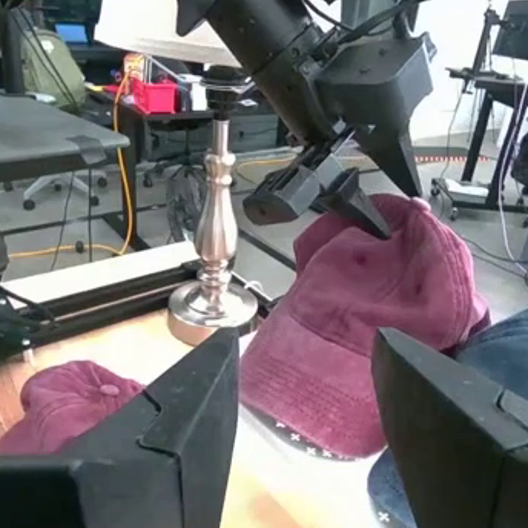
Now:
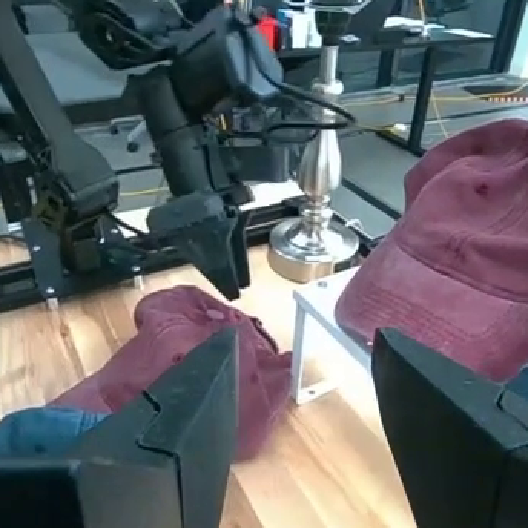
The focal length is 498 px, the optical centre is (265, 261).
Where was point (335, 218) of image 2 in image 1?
[234, 280]
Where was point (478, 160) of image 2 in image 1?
[357, 233]
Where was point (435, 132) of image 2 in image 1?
hidden
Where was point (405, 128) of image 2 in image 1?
hidden
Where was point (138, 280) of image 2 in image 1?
[29, 354]
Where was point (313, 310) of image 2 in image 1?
hidden
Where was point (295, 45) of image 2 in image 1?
[195, 107]
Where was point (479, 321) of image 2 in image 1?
[364, 385]
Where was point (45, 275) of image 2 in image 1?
out of view
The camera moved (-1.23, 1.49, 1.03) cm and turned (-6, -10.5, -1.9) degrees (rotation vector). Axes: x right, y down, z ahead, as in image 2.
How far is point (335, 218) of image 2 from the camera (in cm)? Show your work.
Same point in image 1: (234, 280)
Lens distortion: small
Without the rotation = (234, 280) rotated by (6, 10.5, 1.9) degrees = (326, 228)
Parallax in y = 228 - 218 = 10 px
Pixels from centre = 228 - 261 = -33 px
Depth = (focal length * move down - pixels from centre * move ahead) / parallax = (498 * 1.49 - (-33) * 1.03) / 10 = (742.02 - (-33.99)) / 10 = 776.01 / 10 = 77.6 cm
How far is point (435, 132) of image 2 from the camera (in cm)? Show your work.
Same point in image 1: hidden, so can't triangulate
Depth by eye ~ 355.9 cm
